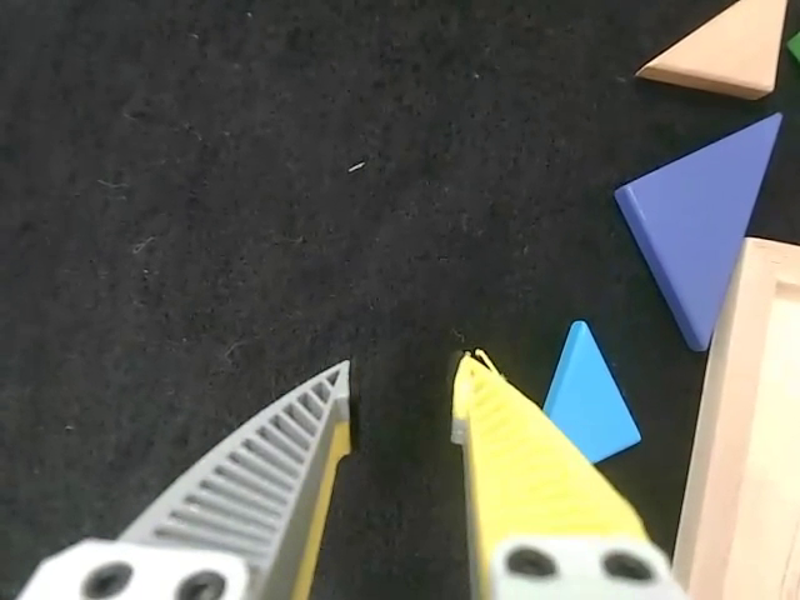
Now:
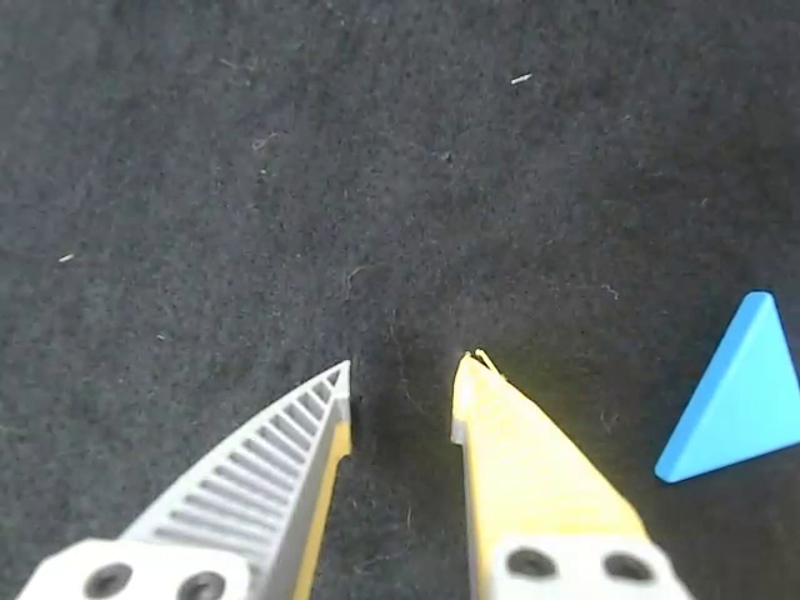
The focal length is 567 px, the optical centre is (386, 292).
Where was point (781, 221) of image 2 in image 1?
[593, 257]
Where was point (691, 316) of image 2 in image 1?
[529, 348]
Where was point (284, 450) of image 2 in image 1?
on the gripper
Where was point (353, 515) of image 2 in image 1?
hidden
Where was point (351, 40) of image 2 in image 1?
[207, 149]
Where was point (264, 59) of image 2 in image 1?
[133, 173]
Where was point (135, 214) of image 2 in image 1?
[32, 320]
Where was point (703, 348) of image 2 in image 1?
[543, 374]
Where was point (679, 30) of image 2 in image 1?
[482, 109]
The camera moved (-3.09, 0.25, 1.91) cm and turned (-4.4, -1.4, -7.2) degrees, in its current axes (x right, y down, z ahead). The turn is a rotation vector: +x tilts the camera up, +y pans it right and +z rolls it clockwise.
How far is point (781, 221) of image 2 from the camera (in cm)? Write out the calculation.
Same point in image 1: (593, 257)
Lens distortion: small
Corrected for the turn = (593, 257) rotated by (4.4, 1.4, 7.2) degrees = (616, 240)
Parallax in x = 616 - 781 = -165 px
Pixels from centre = 616 - 386 = 230 px
Depth = (focal length × move right - pixels from centre × move ahead) / parallax = (567 × (-3.09) - 230 × 1.91) / (-165) = (-1752.03 - 439.3) / (-165) = -2191.33 / (-165) = 13.3 cm
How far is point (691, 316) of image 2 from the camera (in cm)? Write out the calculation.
Same point in image 1: (529, 348)
Lens distortion: small
Corrected for the turn = (529, 348) rotated by (4.4, 1.4, 7.2) degrees = (537, 323)
Parallax in x = 537 - 691 = -154 px
Pixels from centre = 537 - 386 = 151 px
Depth = (focal length × move right - pixels from centre × move ahead) / parallax = (567 × (-3.09) - 151 × 1.91) / (-154) = (-1752.03 - 288.41) / (-154) = -2040.44 / (-154) = 13.2 cm
